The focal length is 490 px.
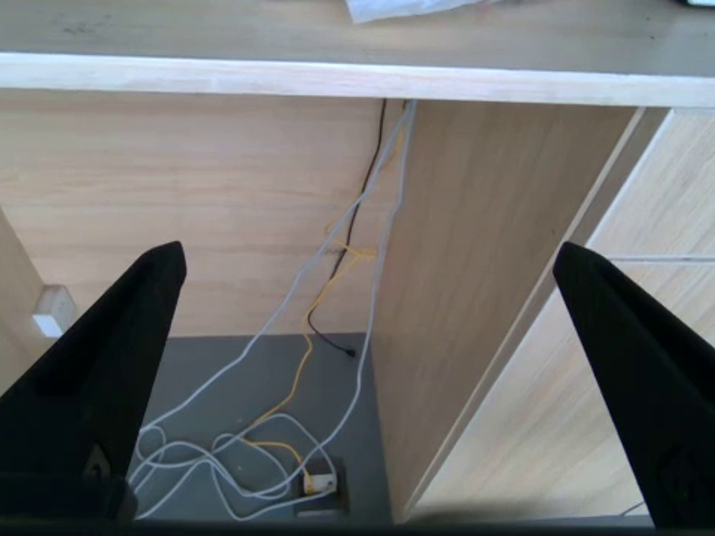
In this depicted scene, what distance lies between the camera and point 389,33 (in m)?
0.267

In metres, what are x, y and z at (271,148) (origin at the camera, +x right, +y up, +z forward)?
(-0.146, 0.202, 0.849)

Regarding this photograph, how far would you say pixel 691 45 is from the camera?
0.984 ft

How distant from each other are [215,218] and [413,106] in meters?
0.423

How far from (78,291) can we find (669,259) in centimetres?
107.8

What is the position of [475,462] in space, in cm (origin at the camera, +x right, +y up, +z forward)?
(16.2, -26.8, 68.9)

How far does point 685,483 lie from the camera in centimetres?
8.7

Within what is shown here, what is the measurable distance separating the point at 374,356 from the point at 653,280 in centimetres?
82.5

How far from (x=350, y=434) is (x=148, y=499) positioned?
438 millimetres

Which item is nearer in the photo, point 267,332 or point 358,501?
point 358,501

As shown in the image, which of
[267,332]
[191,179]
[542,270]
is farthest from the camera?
[267,332]

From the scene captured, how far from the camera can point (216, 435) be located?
3.510ft

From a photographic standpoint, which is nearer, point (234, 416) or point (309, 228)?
point (309, 228)

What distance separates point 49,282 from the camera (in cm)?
103.1

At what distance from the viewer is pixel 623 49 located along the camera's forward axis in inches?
11.19

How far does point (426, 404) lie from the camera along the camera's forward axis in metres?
0.759

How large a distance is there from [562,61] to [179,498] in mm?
1043

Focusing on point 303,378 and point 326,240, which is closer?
point 326,240

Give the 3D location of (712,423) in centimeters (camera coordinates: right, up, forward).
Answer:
(5.6, -2.5, 8.1)

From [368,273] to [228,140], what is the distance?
0.411 meters

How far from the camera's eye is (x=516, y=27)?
293mm

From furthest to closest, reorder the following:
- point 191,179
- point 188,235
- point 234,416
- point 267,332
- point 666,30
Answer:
1. point 267,332
2. point 234,416
3. point 188,235
4. point 191,179
5. point 666,30

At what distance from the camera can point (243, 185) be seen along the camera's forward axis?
0.900 m
